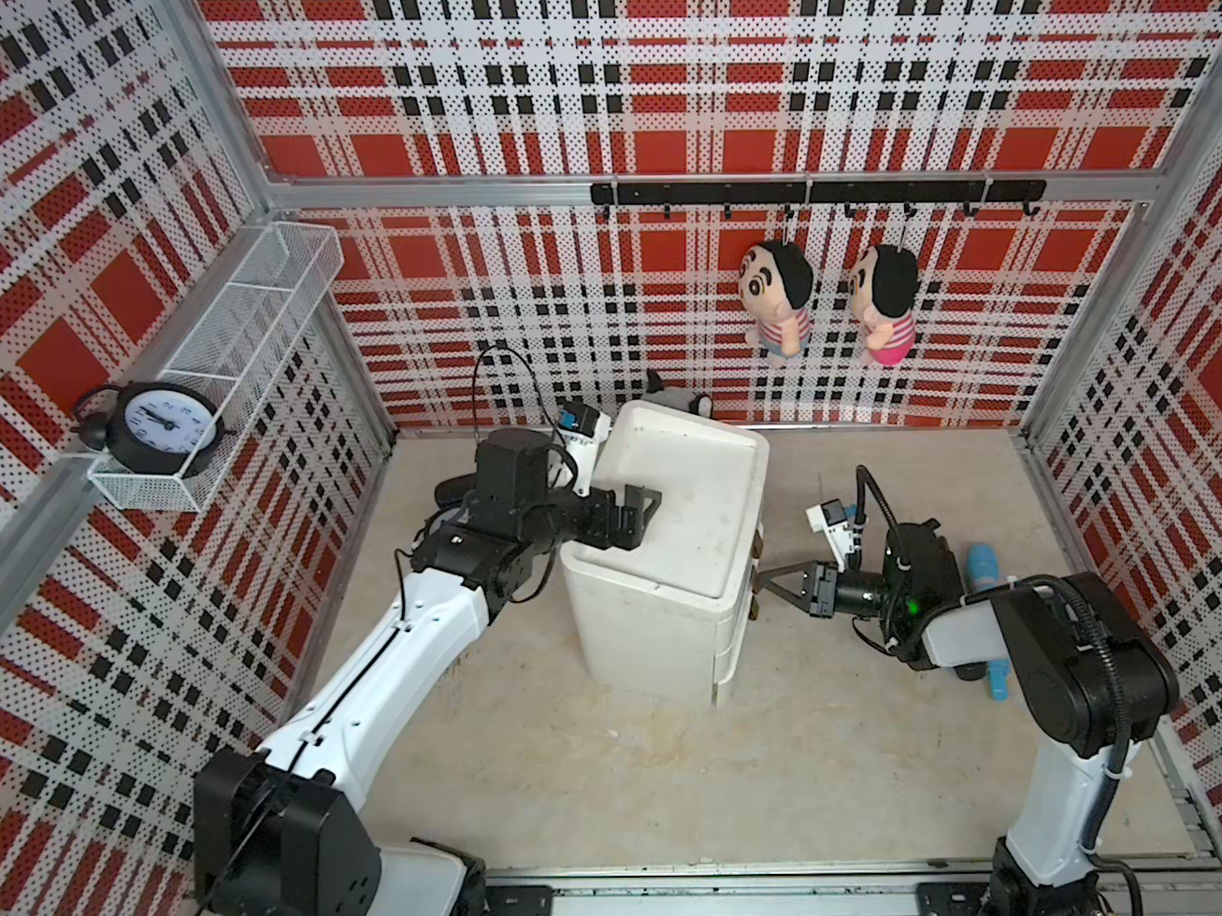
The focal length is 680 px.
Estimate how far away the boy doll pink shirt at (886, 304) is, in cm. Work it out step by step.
Actual size ~ 17.2 cm
Edges: (886, 243), (886, 365)
Size in the image = 365 - 243 = 122 px
Distance from the camera = focal length * actual size / size in the image = 680 * 17.2 / 122 = 95.9 cm
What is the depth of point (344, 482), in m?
1.16
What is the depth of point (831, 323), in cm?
113.2
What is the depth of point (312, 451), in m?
1.06
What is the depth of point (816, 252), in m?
1.02
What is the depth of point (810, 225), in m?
0.98
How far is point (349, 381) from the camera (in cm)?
113.1
